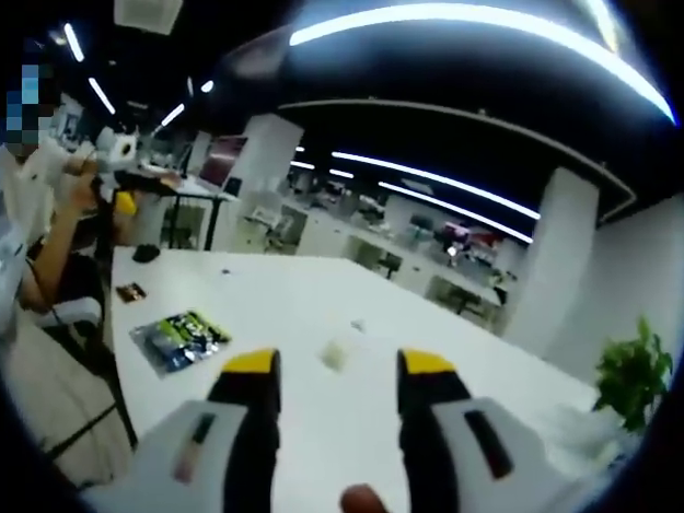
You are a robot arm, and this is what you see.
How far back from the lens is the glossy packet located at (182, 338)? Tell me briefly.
Depth: 0.31 m.
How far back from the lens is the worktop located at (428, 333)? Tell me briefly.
Depth: 0.73 m.
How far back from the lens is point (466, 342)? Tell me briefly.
Depth: 0.74 m.
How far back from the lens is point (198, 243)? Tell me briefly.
Depth: 2.12 m.
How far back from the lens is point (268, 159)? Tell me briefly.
Depth: 3.56 m.
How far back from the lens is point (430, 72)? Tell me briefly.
Depth: 1.56 m.
